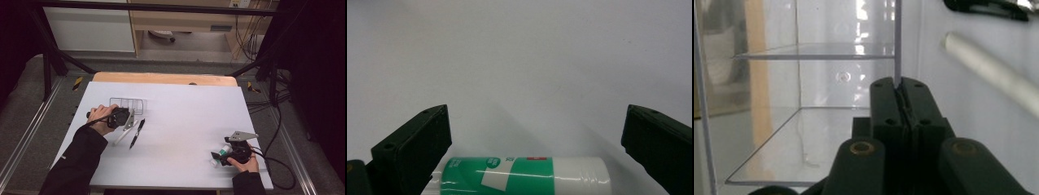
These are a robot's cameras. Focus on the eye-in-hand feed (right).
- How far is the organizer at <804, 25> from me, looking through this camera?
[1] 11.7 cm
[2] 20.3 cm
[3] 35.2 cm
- 2
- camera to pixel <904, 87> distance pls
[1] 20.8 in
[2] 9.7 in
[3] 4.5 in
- 3
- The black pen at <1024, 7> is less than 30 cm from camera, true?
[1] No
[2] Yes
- 2
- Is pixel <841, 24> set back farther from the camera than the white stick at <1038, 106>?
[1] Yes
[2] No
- 1
